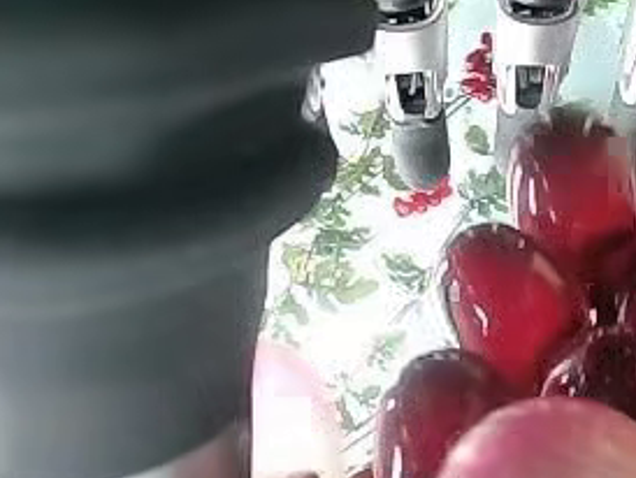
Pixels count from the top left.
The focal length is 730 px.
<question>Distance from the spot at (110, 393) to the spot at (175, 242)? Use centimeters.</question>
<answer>Just about 2 cm.</answer>
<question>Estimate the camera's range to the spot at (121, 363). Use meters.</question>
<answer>Somewhere near 0.07 m.</answer>
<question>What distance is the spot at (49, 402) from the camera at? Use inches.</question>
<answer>Around 3 in.</answer>
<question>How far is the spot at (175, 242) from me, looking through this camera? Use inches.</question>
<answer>Somewhere near 3 in.</answer>
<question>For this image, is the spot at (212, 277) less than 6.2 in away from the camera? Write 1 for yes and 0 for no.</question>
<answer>1</answer>
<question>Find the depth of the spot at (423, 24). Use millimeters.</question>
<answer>That's 151 mm.</answer>
